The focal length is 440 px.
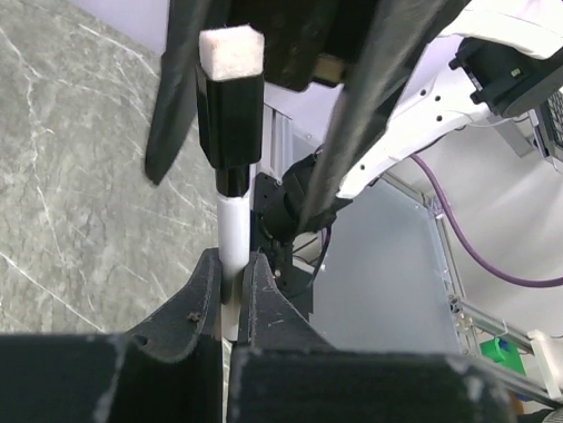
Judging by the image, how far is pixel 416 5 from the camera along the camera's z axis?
4.87 inches

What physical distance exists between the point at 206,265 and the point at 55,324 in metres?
0.352

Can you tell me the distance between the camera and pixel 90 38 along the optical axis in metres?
0.631

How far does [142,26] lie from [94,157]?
291 mm

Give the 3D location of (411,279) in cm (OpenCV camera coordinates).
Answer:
(25.2, 13.4, 86.6)

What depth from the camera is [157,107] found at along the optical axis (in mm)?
118

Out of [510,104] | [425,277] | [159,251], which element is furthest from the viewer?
[425,277]

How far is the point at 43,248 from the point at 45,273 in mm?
27

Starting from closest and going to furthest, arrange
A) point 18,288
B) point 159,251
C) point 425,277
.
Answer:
point 18,288
point 159,251
point 425,277

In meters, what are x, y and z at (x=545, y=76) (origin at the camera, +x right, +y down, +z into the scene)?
(0.248, -0.127, 0.419)

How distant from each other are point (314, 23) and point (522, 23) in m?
0.273

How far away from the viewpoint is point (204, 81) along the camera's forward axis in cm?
8.9

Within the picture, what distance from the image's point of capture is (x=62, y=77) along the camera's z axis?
0.560 metres

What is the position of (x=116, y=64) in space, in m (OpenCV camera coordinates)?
(-0.248, -0.222, 0.638)

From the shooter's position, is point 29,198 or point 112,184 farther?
point 112,184

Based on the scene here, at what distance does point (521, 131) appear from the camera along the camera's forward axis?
32.56 inches

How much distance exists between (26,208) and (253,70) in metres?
0.439

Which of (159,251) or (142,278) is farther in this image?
(159,251)

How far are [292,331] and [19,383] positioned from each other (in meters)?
0.056

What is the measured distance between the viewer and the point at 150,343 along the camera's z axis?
72 millimetres

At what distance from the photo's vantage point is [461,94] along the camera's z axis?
47.3cm

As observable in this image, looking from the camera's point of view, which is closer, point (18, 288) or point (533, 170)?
point (18, 288)

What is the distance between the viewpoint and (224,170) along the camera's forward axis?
107mm
